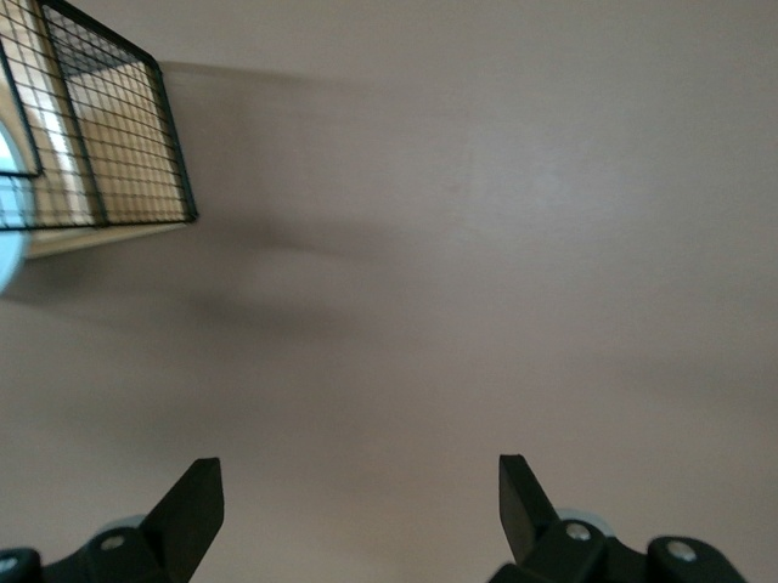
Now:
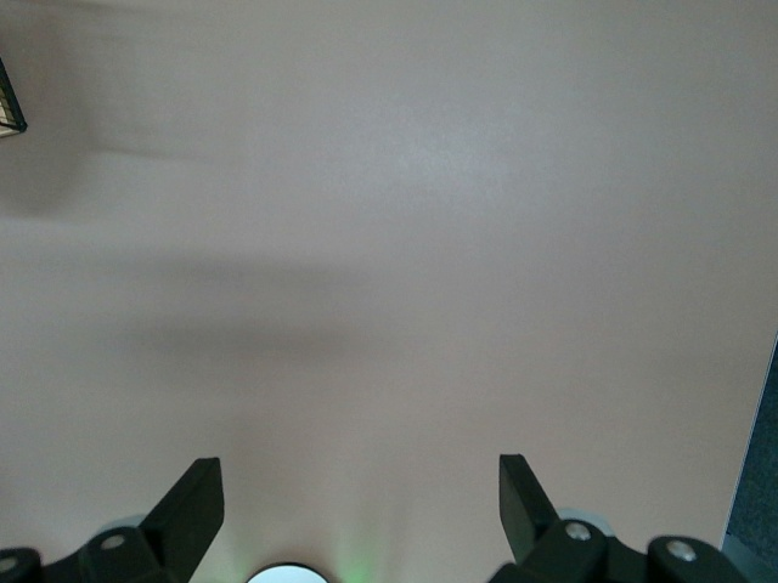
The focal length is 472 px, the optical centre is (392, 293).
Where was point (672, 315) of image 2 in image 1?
out of view
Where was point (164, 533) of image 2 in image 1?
on the gripper
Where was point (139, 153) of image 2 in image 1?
[323, 249]
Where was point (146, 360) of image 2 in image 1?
[310, 484]
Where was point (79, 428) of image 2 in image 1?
[228, 552]
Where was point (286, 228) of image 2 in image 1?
[491, 344]
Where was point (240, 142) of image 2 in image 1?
[445, 240]
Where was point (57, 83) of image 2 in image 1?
[237, 167]
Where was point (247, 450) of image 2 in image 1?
out of view
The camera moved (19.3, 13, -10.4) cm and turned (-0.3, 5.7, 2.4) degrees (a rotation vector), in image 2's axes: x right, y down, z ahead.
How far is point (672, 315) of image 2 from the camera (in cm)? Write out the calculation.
Same point in image 1: out of view, so can't triangulate
Depth by eye ≈ 65.6 cm
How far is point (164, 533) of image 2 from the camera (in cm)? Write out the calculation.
Same point in image 1: it moves with the camera, so can't triangulate
Depth by eye ≈ 11.4 cm
